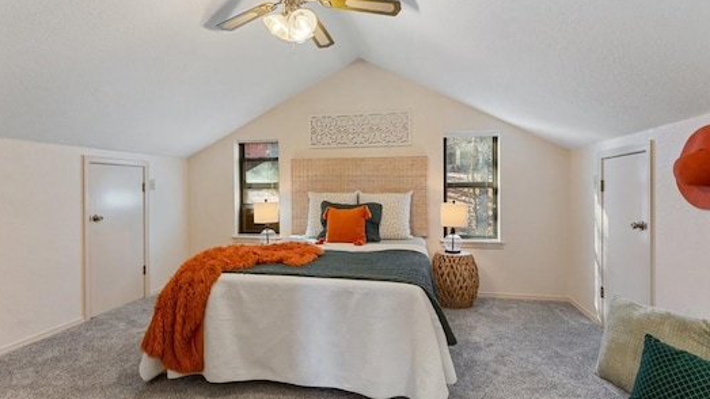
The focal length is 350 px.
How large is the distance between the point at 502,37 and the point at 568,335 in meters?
2.33

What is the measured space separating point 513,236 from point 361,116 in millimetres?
2157

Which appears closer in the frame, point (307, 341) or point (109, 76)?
point (307, 341)

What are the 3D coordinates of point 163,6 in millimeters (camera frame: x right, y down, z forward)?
(-1198, -1215, 2191)

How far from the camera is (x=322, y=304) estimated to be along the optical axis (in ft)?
6.74

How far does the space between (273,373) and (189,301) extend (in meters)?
0.65

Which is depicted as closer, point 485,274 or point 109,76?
point 109,76

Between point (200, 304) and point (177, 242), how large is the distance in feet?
8.85

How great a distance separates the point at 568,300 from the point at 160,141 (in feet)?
15.2

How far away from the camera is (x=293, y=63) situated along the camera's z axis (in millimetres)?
3503

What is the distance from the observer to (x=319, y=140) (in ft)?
13.8

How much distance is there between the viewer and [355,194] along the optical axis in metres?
3.83

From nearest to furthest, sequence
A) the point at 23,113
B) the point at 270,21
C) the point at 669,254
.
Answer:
the point at 270,21 → the point at 669,254 → the point at 23,113

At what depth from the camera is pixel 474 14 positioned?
1.94 m

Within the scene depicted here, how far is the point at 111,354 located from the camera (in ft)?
8.53

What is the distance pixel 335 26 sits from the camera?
3.20 m

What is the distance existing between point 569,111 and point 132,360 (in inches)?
144

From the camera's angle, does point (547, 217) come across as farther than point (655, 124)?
Yes

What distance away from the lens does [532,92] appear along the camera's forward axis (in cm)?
263

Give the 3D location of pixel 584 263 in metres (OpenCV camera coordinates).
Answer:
(2.19, 0.61, 3.35)

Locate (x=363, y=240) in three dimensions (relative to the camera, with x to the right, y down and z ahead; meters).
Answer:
(0.08, 0.39, 3.34)

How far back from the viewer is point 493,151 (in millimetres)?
3959

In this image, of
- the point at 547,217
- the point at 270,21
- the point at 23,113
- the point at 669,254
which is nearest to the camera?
the point at 270,21
